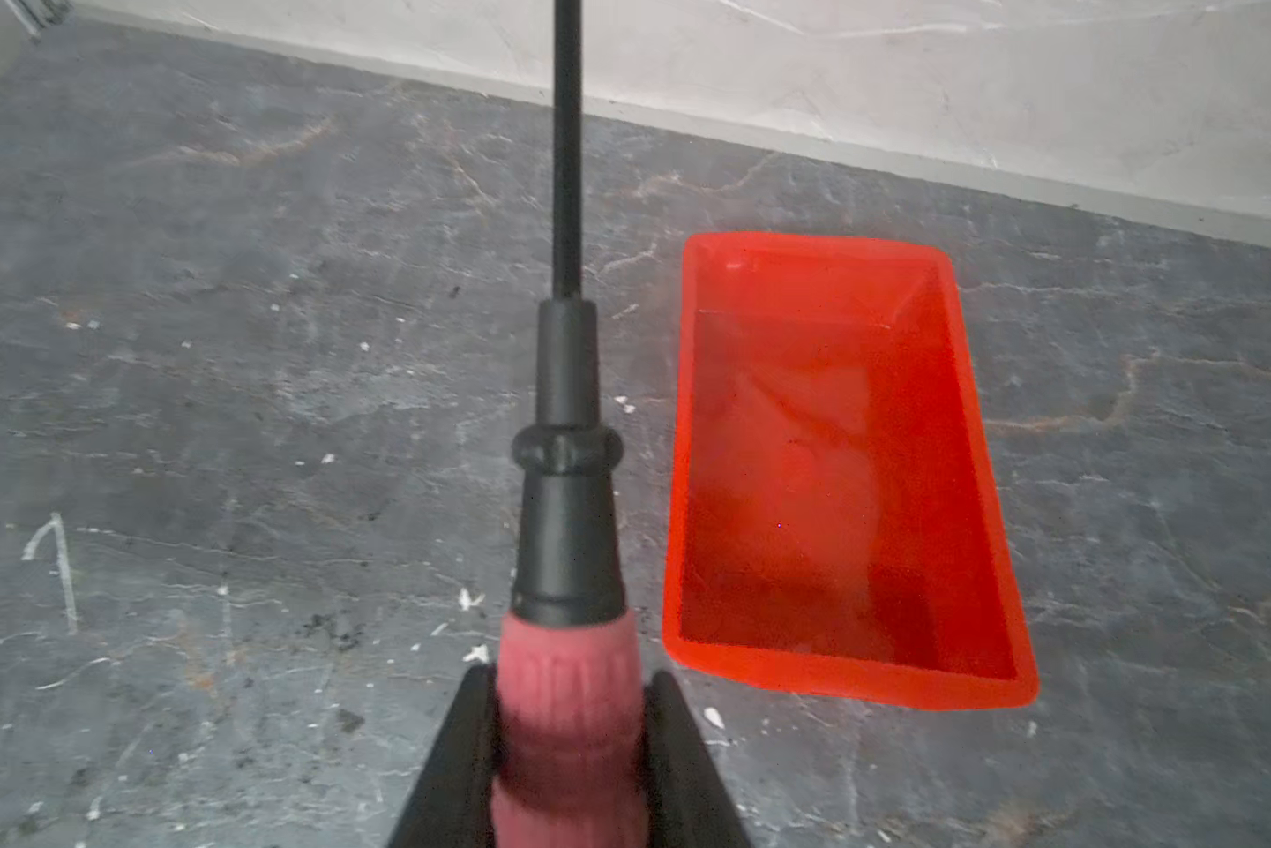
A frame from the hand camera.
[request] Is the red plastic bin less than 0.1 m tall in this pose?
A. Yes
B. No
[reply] A
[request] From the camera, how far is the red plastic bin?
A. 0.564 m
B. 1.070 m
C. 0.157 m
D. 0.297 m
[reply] D
